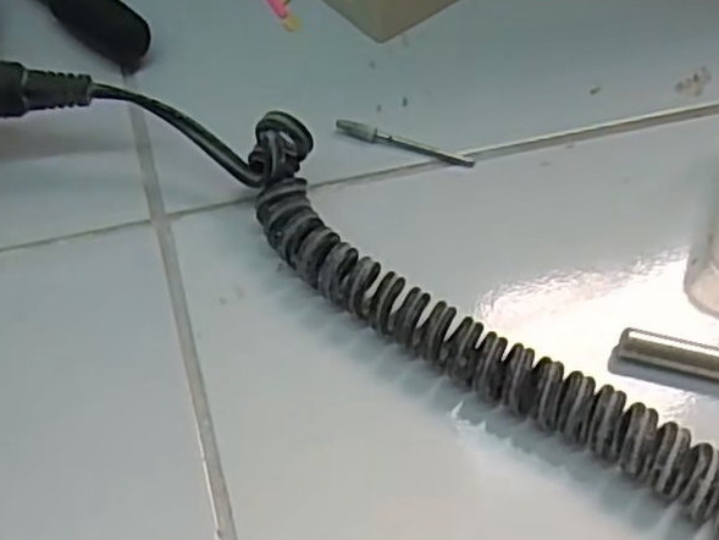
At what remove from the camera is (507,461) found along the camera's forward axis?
0.685ft

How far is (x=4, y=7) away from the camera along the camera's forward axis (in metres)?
0.290

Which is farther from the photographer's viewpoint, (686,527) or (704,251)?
(704,251)

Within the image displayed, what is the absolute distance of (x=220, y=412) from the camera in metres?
0.212

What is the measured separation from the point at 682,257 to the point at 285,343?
0.376 ft

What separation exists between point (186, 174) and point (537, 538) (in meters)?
0.145

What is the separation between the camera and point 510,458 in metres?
0.209

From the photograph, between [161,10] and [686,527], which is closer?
[686,527]

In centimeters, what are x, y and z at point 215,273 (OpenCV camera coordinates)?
(-4.1, 0.1, 23.7)

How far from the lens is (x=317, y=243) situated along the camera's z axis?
226mm

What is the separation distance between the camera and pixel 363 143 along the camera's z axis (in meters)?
0.266

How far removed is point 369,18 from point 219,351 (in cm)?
13.4

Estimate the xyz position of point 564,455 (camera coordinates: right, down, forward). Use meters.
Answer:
(0.050, 0.046, 0.210)

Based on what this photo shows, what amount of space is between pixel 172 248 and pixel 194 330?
30 mm

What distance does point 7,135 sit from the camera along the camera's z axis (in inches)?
10.37

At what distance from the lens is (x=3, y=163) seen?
0.853 ft

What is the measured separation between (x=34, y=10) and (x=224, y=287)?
0.449 ft

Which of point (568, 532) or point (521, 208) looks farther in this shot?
point (521, 208)

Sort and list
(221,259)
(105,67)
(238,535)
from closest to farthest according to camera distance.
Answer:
(238,535), (221,259), (105,67)

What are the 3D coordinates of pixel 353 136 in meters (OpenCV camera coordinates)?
(-0.002, -0.042, 0.267)

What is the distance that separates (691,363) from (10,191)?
20.4 cm

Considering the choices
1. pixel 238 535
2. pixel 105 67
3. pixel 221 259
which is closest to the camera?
pixel 238 535

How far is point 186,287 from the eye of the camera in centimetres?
23.4
